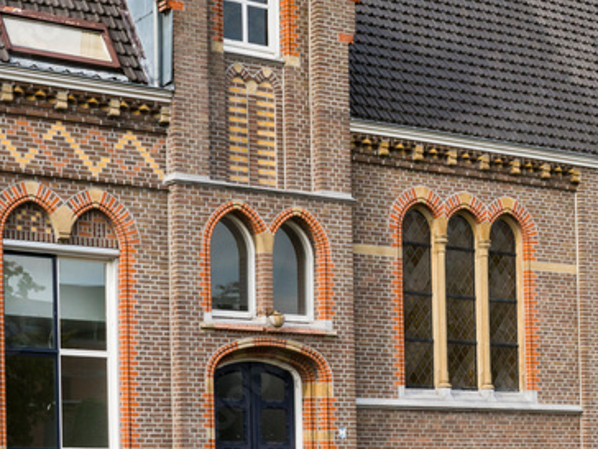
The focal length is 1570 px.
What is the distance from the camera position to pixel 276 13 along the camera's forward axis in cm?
2190

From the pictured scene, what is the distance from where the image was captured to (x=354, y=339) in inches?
870

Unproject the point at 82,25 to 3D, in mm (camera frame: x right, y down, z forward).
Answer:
(-2844, -2620, 20734)

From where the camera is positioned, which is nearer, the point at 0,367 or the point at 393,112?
the point at 0,367

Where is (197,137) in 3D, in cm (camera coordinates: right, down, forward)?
(-132, -115, 2069)

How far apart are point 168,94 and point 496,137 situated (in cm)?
603

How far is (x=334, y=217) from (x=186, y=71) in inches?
118

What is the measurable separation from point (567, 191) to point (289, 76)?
5664mm

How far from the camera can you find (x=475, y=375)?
78.1 feet

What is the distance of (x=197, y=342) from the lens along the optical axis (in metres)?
20.4

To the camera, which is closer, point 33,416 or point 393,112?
point 33,416

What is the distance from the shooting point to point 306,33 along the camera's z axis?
71.9ft

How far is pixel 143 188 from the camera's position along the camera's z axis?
20519 millimetres

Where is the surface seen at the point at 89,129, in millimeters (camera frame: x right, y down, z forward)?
(-2667, -1218, 20129)

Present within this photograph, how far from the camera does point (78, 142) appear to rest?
20049 millimetres

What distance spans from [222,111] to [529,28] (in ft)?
25.1

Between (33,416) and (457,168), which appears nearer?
(33,416)

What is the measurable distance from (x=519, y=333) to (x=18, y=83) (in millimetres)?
9044

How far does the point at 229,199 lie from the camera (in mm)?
20876

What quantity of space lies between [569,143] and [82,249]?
8.82 meters

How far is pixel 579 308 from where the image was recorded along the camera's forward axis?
81.4 ft
